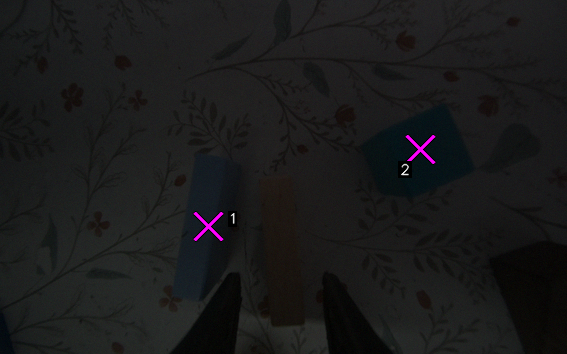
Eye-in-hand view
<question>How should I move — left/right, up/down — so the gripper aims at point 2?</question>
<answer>right: 58 mm, then up: 58 mm</answer>
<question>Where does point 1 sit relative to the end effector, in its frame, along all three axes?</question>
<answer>left: 31 mm, then up: 28 mm, then forward: 6 mm</answer>
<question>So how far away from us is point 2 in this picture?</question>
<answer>~82 mm</answer>
